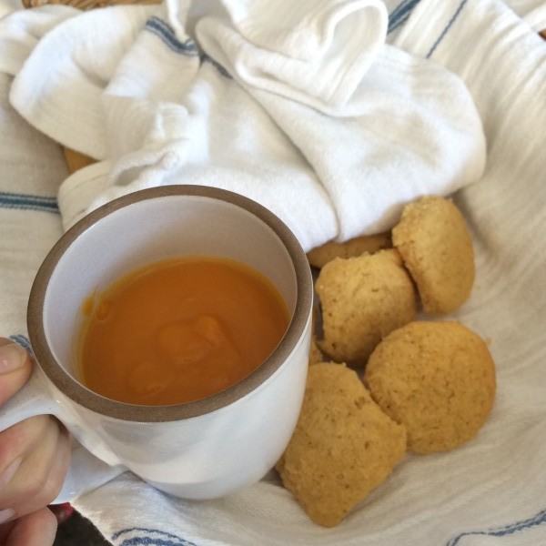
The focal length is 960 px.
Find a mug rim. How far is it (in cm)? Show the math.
Location: (190, 406)
Opposite edges: (32, 351), (310, 272)
Span in the image = √((310 − 32)² + (351 − 272)²) = 289 px
Actual span ≈ 8.6 cm
Depth = focal length × actual span ÷ span in the image = 960 × 8.6 ÷ 289 = 28.6 cm
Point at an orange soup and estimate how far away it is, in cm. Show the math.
Location: (179, 331)
Opposite edges: (81, 358), (283, 300)
Span in the image = √((283 − 81)² + (358 − 300)²) = 210 px
Actual span ≈ 6.9 cm
Depth = focal length × actual span ÷ span in the image = 960 × 6.9 ÷ 210 = 31.5 cm
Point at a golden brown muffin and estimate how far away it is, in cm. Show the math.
Location: (338, 446)
Opposite edges: (328, 526), (349, 369)
Span in the image = √((349 − 328)² + (526 − 369)²) = 158 px
Actual span ≈ 6.1 cm
Depth = focal length × actual span ÷ span in the image = 960 × 6.1 ÷ 158 = 37.1 cm
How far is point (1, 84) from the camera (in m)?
0.46
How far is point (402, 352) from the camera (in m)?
0.39
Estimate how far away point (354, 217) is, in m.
0.41
